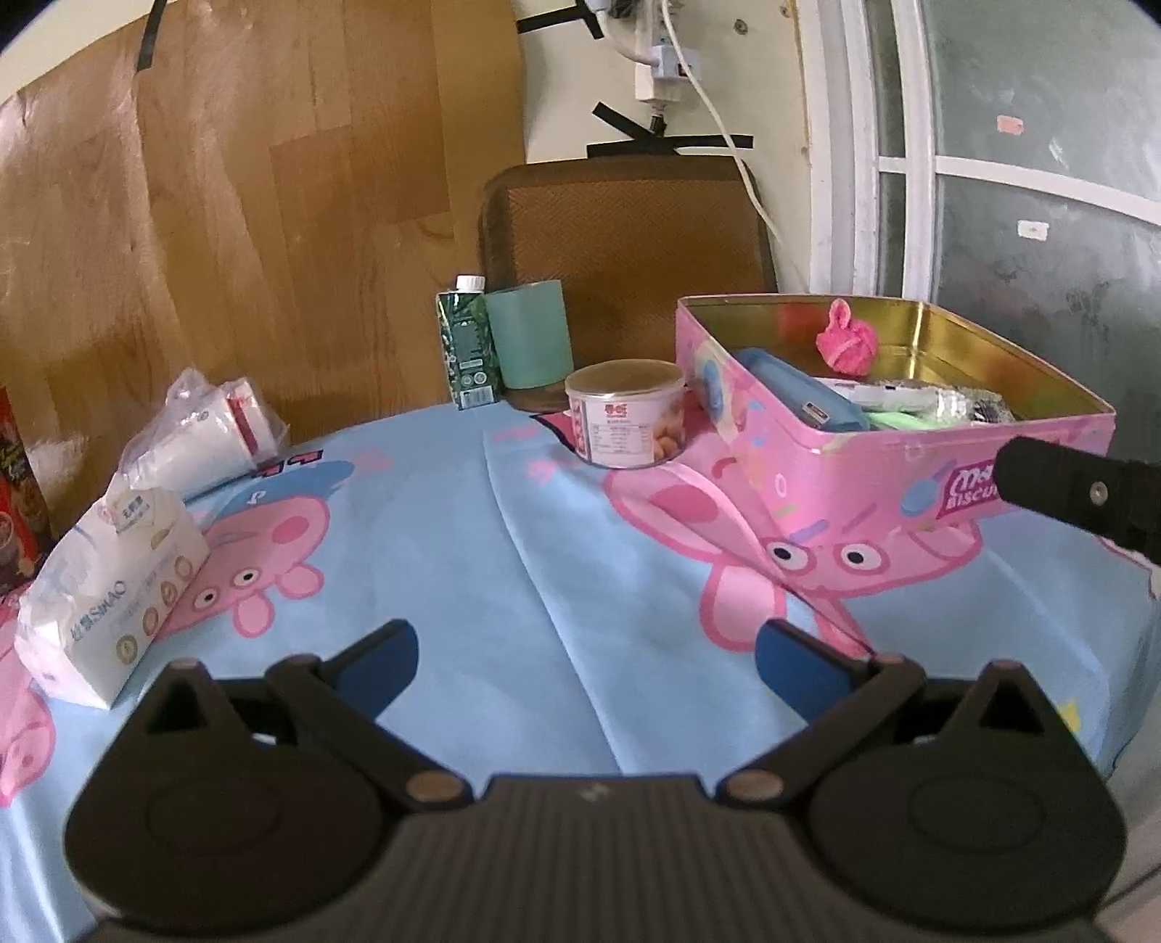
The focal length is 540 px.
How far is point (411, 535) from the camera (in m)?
0.316
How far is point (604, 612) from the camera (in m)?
0.247
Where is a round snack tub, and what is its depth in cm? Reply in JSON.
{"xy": [626, 413], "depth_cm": 34.1}
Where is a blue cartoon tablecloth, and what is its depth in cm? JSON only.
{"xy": [450, 552], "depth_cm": 29.8}
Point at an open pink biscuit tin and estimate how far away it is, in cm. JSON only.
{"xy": [857, 479], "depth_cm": 25.2}
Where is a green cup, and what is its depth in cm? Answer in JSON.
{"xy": [528, 342], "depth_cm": 50.0}
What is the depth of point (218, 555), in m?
0.311
